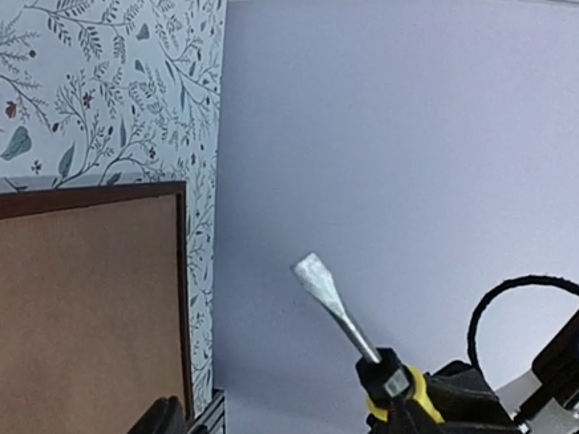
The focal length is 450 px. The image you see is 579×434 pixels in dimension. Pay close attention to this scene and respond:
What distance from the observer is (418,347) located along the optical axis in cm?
72.0

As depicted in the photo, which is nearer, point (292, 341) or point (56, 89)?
point (56, 89)

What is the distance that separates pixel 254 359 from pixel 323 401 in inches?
5.58

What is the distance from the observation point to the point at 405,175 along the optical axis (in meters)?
0.721

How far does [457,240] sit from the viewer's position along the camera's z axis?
709 mm

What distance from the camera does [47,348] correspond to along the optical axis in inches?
11.70

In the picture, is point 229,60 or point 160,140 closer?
point 160,140

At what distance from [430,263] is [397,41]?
1.243 feet

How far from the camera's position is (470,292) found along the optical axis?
706mm

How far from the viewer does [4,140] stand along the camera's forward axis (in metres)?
0.258

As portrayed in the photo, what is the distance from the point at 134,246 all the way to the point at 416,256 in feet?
1.509

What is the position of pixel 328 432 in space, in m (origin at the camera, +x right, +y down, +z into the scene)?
(0.070, 0.383, 0.745)

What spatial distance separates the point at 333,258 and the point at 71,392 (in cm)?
49.2

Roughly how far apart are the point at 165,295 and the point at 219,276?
0.251 meters

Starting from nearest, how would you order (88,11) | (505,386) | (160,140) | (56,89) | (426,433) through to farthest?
(426,433)
(505,386)
(56,89)
(88,11)
(160,140)

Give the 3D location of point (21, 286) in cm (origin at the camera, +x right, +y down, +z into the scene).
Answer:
(-18.3, 5.0, 27.2)

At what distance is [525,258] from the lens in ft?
2.268

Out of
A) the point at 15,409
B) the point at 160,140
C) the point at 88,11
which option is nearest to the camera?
the point at 15,409

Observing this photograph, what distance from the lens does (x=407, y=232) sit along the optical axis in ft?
2.367

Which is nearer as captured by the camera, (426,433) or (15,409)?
(426,433)

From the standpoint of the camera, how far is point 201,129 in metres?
0.636

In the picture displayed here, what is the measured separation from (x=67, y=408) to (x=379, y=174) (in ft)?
1.874

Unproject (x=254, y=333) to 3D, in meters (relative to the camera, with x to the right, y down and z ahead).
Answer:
(-0.060, 0.201, 0.759)
